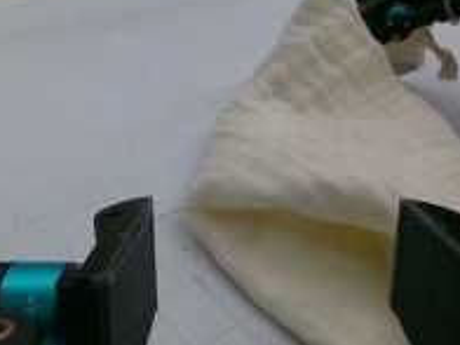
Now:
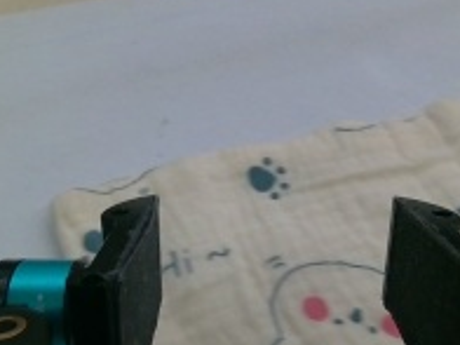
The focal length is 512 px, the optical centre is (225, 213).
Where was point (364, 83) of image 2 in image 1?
[118, 50]
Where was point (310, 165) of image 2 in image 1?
[72, 96]
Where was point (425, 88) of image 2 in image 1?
[165, 50]
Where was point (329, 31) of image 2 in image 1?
[93, 22]
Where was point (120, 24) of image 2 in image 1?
out of view
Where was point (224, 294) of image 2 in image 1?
out of view
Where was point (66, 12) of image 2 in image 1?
out of view
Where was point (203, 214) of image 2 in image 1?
out of view
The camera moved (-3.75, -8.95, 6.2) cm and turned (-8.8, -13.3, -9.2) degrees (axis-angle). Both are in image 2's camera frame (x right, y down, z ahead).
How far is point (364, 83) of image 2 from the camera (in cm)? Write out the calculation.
In image 1: (118, 50)
Lens distortion: small
With the camera's turn undone = (118, 50) rotated by (8.8, 13.3, 9.2) degrees = (270, -45)
Disparity in y = -45 − 83 = -128 px
Pixels from centre = -45 − 213 = -258 px
Depth = (focal length × move down − pixels from centre × move ahead) ÷ disparity = (512 × (-8.95) − (-258) × 6.2) ÷ (-128) = (-4582.4 − (-1599.6)) ÷ (-128) = -2982.8 ÷ (-128) = 23.3 cm
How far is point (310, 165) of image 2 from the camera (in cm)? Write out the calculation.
In image 1: (72, 96)
Lens distortion: small
With the camera's turn undone = (72, 96) rotated by (8.8, 13.3, 9.2) degrees = (217, 2)
Disparity in y = 2 − 165 = -163 px
Pixels from centre = 2 − 213 = -211 px
Depth = (focal length × move down − pixels from centre × move ahead) ÷ disparity = (512 × (-8.95) − (-211) × 6.2) ÷ (-163) = (-4582.4 − (-1308.2)) ÷ (-163) = -3274.2 ÷ (-163) = 20.1 cm
